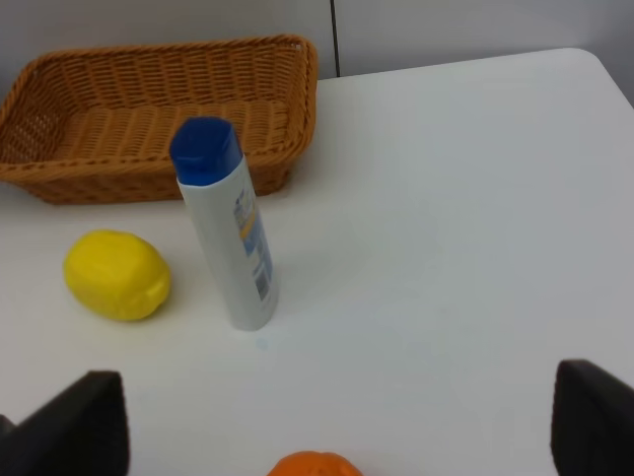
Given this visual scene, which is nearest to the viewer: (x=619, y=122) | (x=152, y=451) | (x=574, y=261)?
(x=152, y=451)

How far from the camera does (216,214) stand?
14.61 inches

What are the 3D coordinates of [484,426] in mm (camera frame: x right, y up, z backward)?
(108, -121, -399)

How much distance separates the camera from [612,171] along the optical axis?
1.801ft

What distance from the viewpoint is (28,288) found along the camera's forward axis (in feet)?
1.67

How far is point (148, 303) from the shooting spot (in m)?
0.46

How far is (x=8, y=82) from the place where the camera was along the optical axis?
70.9 cm

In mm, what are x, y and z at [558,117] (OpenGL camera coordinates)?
(236, 118, -606)

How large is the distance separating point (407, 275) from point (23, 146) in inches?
15.08

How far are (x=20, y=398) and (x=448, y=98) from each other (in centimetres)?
47.3

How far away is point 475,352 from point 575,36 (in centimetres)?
42.0

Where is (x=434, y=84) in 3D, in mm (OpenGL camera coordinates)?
(125, 163, -659)

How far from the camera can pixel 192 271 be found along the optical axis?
509 millimetres

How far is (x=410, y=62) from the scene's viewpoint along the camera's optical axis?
69.9 cm

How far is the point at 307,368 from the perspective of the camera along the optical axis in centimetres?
43.8

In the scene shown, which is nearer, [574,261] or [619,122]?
[574,261]

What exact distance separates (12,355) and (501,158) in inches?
17.33

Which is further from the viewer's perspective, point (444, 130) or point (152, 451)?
point (444, 130)

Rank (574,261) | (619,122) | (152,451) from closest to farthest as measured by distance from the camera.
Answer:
1. (152,451)
2. (574,261)
3. (619,122)

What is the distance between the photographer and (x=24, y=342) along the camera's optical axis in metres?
0.47

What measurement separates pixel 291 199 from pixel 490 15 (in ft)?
1.00

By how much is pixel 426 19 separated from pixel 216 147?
39.8cm

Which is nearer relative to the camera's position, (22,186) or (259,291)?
(259,291)
